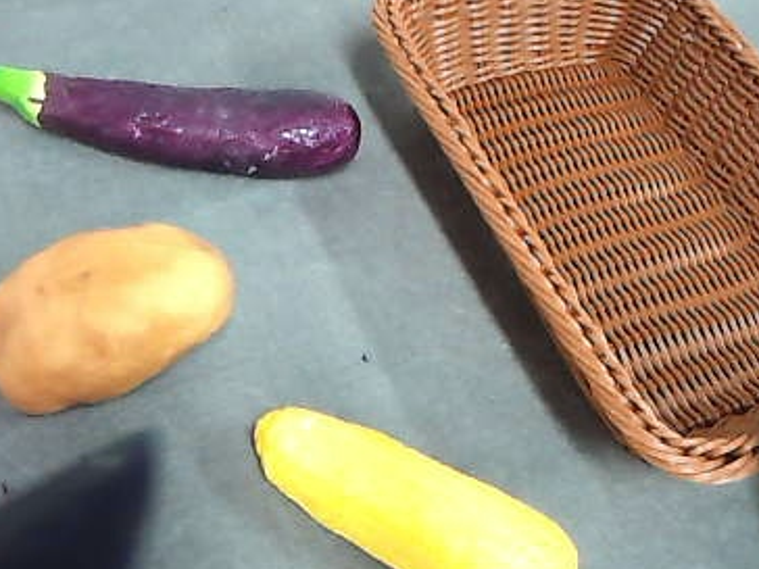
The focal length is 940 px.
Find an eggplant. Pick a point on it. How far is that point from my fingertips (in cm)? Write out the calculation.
Where the fingertips would meet: at (459, 455), depth ≈ 13.3 cm
Eggplant: at (190, 124), depth ≈ 44.1 cm
Ahead = object depth − fingertip depth = 44.1 − 13.3 = 30.8 cm
Right of the fingertips ≈ -12.5 cm
Down from the fingertips ≈ -9.2 cm
Total distance = √(ahead² + right² + down²) = √(30.8² + (-12.5)² + (-9.2)²) = 34.5 cm
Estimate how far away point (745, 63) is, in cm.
50.1
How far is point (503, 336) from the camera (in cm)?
44.1
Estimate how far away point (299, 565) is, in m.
0.35
